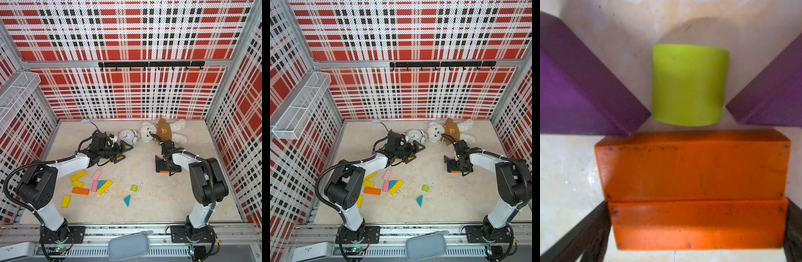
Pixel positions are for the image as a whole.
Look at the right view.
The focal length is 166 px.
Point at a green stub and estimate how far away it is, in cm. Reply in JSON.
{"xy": [688, 84], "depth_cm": 6.6}
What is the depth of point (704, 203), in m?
0.080
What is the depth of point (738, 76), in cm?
8.2
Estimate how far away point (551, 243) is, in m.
0.109
